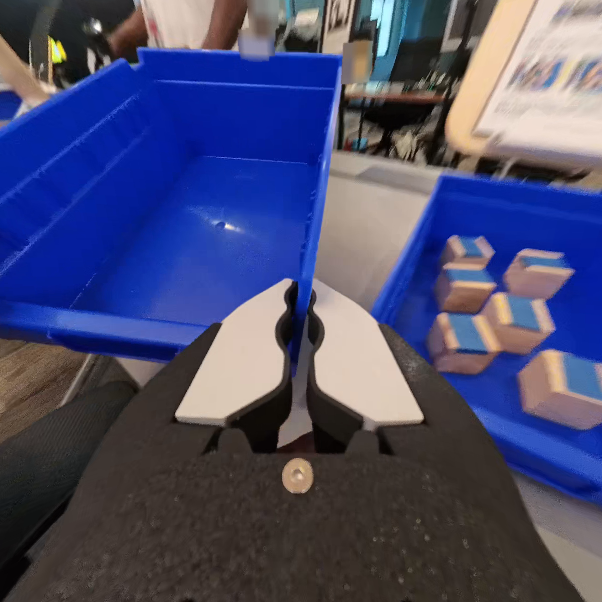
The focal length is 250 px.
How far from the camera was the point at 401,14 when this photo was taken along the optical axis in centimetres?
419.0

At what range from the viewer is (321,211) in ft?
0.436

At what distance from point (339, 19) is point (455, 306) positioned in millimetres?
1221

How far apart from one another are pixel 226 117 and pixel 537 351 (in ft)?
1.370

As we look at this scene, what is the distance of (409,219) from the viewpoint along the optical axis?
0.459m

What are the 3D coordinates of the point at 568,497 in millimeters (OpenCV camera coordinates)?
(181, 133, 171)

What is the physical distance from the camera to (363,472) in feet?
0.163

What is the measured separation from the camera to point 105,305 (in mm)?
208

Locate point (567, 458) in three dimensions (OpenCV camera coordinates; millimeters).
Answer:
(152, 90, 144)

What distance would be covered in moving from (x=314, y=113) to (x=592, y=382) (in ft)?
1.129

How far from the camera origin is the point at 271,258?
23.5cm

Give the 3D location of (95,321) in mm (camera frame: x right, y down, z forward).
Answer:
(-106, 11, 131)

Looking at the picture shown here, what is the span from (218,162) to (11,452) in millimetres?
349

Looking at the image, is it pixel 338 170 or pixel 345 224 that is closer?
pixel 345 224

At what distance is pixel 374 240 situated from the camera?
40.9cm

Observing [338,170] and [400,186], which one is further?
[338,170]

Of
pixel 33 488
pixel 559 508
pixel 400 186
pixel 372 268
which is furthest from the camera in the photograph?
pixel 400 186

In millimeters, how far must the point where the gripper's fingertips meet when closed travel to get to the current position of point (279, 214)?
151

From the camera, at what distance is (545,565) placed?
4.2cm

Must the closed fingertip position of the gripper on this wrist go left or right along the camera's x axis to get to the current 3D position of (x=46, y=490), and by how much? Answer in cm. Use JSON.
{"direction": "left", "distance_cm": 19.0}

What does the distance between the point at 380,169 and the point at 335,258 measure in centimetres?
41.6

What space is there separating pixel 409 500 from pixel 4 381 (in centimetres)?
163.5

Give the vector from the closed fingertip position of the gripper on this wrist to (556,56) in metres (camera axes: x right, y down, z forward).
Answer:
(0.302, -0.279, 0.155)

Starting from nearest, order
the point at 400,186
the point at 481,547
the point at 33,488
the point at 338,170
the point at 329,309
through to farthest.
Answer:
the point at 481,547 → the point at 329,309 → the point at 33,488 → the point at 400,186 → the point at 338,170

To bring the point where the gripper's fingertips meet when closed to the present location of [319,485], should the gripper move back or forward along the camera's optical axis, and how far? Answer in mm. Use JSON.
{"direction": "back", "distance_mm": 95}

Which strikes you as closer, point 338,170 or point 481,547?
point 481,547

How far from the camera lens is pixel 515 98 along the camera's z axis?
0.322 metres
